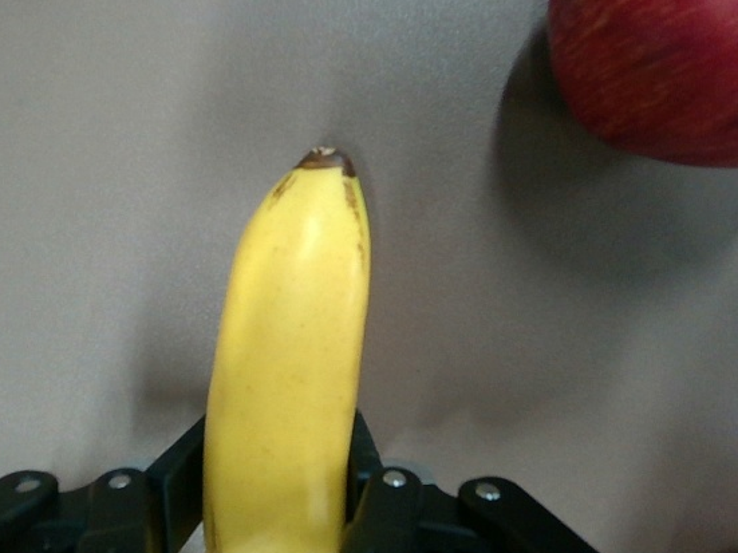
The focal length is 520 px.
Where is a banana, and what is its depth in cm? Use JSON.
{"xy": [280, 406], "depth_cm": 12.2}
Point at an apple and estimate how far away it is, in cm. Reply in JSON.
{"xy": [644, 0], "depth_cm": 9.0}
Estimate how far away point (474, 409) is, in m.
0.154
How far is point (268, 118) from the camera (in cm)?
15.3
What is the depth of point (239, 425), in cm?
12.4
